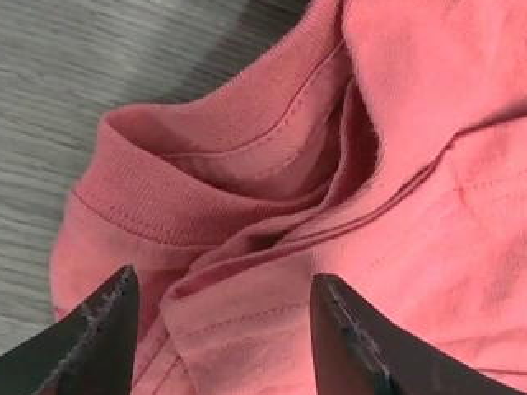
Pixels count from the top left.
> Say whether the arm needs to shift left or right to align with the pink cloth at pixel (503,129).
right
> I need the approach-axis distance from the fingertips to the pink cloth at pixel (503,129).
About 4 cm along the axis.
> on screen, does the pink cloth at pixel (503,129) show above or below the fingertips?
The pink cloth at pixel (503,129) appears above the fingertips in the photo.
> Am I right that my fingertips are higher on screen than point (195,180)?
No.
